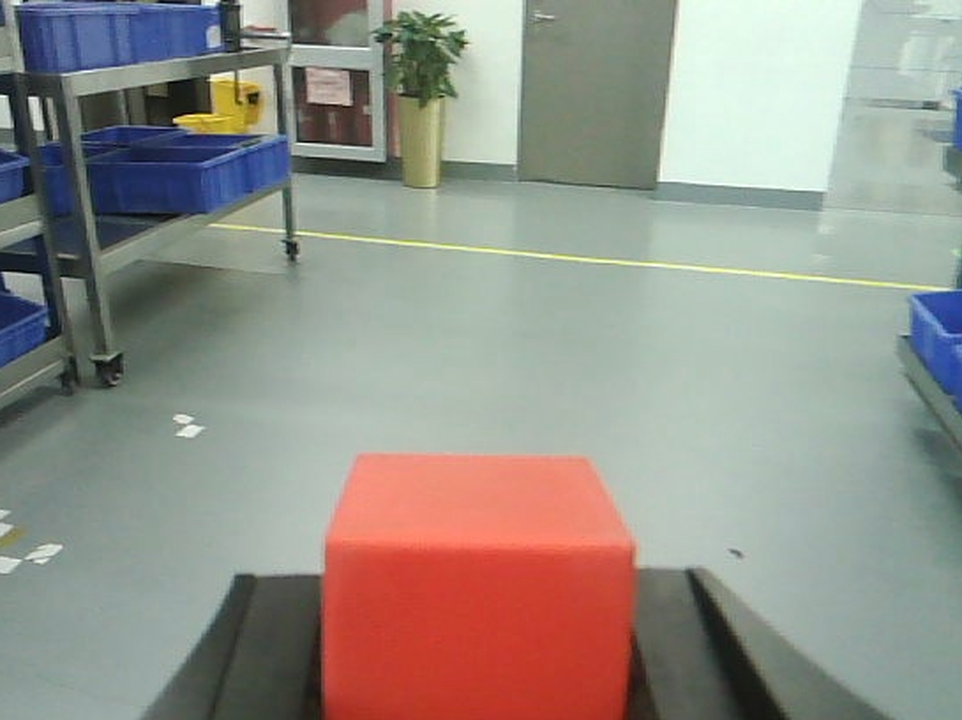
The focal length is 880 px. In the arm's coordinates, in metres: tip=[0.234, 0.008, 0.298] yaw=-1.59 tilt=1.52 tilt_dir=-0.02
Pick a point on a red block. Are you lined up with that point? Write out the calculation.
Red block: at (479, 662)
Where the gripper would land if lowered straight down: (465, 614)
Gap right in the image ≈ 0.001 m
Gap up in the image ≈ -0.024 m
Image right, in the arm's axes = (cos(yaw), sin(yaw)) = (cos(-1.59), sin(-1.59)) = (-0.019, -1.000)
Image up, in the arm's axes = (-sin(yaw), cos(yaw)) = (1.000, -0.019)
Move = gap right × image right + gap up × image up = 0.001 × (-0.019, -1.000) + (-0.024) × (1.000, -0.019) = (-0.024, -0.001) m
Target = tip + move = (0.234, 0.008) + (-0.024, -0.001) = (0.210, 0.007) m
Length of the move = √((-0.024)² + (-0.001)²) = 0.024 m
Lined up (within 0.02 m)? 0.024 ≥ 0.02, so no
